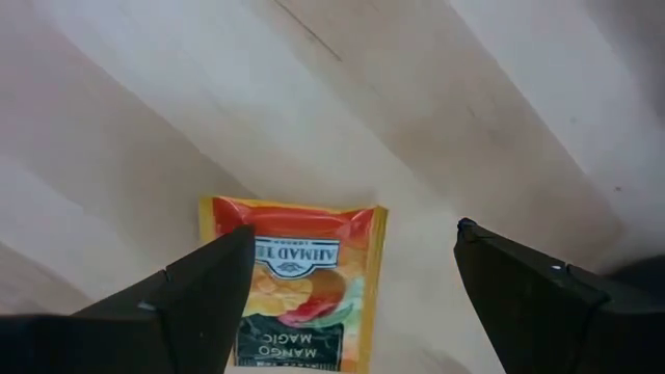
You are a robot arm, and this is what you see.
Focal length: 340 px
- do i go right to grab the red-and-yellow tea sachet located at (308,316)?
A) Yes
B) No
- B)
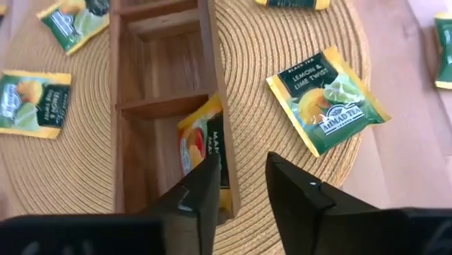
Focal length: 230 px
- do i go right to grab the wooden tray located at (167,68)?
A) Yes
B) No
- B)
